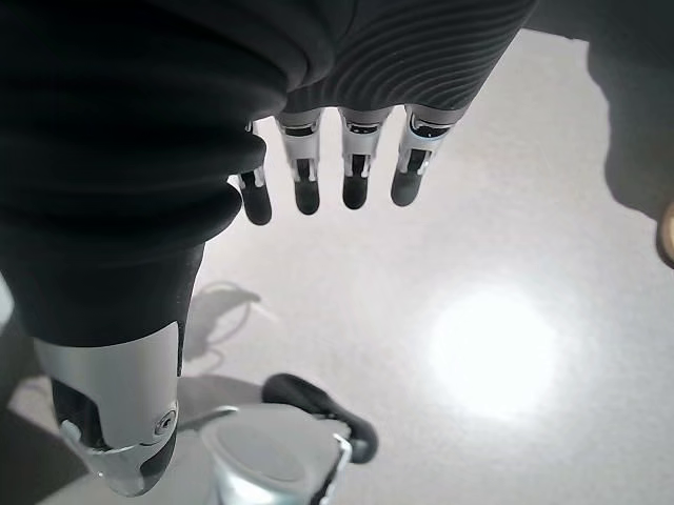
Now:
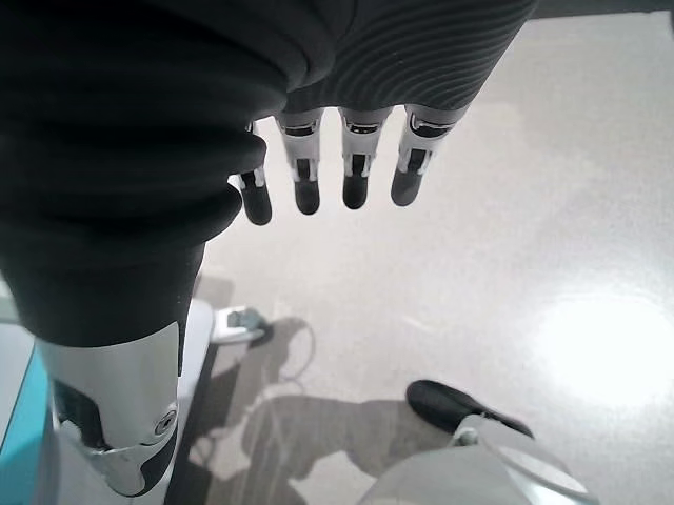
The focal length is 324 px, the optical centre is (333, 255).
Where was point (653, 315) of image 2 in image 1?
[510, 331]
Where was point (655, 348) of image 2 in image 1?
[505, 364]
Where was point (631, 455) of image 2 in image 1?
[465, 466]
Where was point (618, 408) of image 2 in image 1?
[462, 419]
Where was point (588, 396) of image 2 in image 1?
[437, 404]
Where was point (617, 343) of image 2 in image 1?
[473, 355]
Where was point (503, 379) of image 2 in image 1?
[362, 379]
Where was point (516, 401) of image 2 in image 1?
[369, 403]
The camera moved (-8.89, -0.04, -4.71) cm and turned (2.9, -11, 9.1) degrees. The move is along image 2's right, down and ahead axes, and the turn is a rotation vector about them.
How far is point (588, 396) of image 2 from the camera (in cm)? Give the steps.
In image 1: (437, 404)
Lens distortion: small
Without the rotation = (437, 404) rotated by (-2.9, 11, -9.1) degrees = (542, 414)
Parallax in x = 542 − 588 = -46 px
Pixels from centre = 542 − 333 = 209 px
Depth = (focal length × move right − pixels from centre × move ahead) ÷ parallax = (324 × (-8.89) − 209 × (-4.71)) ÷ (-46) = (-2880.36 − (-984.39)) ÷ (-46) = -1895.97 ÷ (-46) = 41.2 cm
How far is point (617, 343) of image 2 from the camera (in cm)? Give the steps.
In image 1: (473, 355)
Lens distortion: small
Without the rotation = (473, 355) rotated by (-2.9, 11, -9.1) degrees = (576, 354)
Parallax in x = 576 − 617 = -41 px
Pixels from centre = 576 − 333 = 243 px
Depth = (focal length × move right − pixels from centre × move ahead) ÷ parallax = (324 × (-8.89) − 243 × (-4.71)) ÷ (-41) = (-2880.36 − (-1144.53)) ÷ (-41) = -1735.83 ÷ (-41) = 42.3 cm
